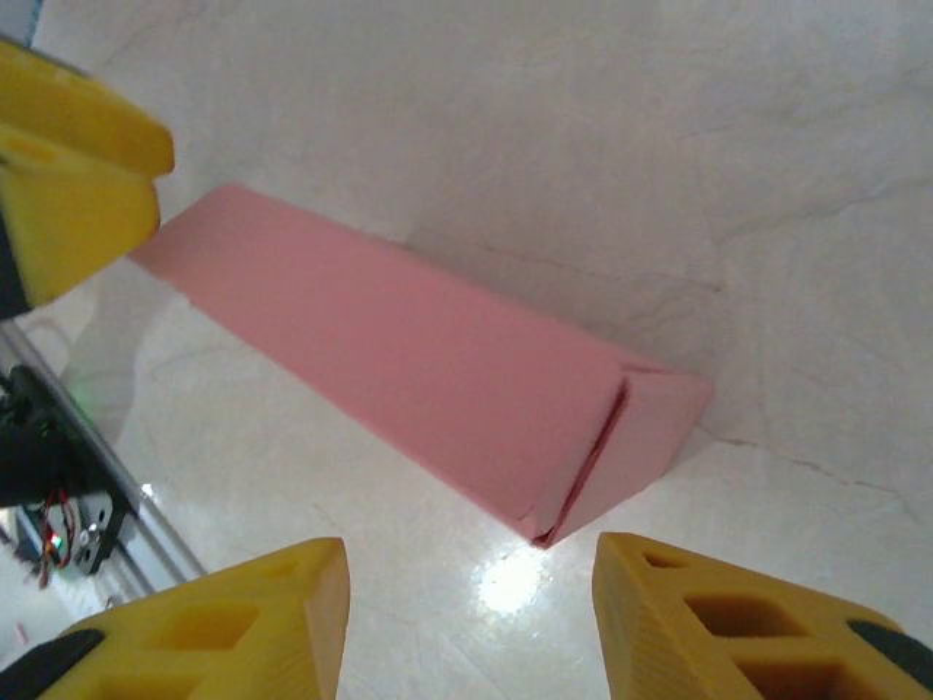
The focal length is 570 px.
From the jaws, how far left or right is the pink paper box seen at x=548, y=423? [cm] 1.6 centimetres to the right.
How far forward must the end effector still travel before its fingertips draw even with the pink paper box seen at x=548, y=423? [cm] About 3.0 centimetres, forward only.
